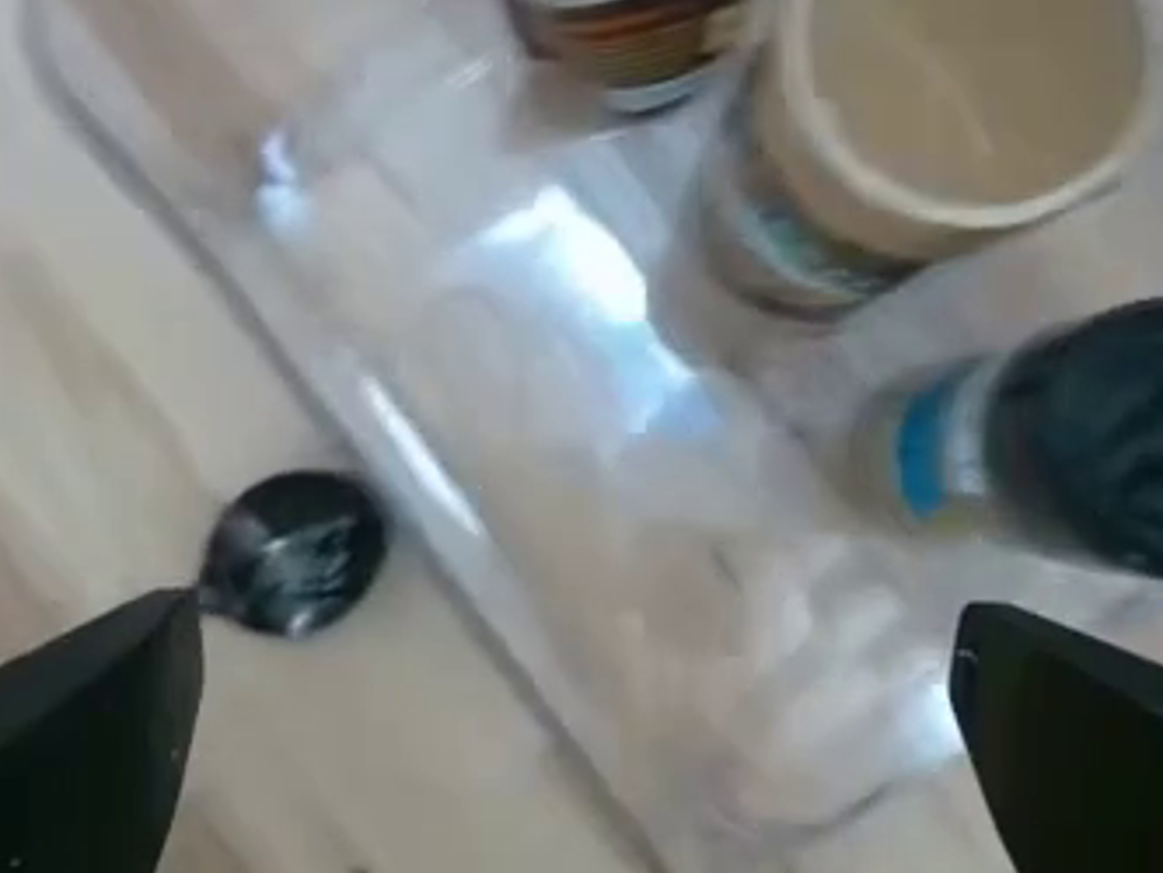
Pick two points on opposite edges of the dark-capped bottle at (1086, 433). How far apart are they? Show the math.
Real size ≈ 4.0 cm
Endpoints: (1058, 558), (1114, 309)
Size in pixels = sqrt((1114 - 1058)^2 + (558 - 309)^2) = 255 px
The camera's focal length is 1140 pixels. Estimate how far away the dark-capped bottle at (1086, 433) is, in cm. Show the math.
Distance = focal length * real size / size in pixels = 1140 * 4.0 / 255 = 17.9 cm
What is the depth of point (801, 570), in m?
0.28
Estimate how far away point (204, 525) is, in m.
0.29
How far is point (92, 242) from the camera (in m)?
0.29
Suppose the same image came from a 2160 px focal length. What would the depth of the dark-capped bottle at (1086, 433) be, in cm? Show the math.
Distance = focal length * real size / size in pixels = 2160 * 4.0 / 255 = 33.9 cm
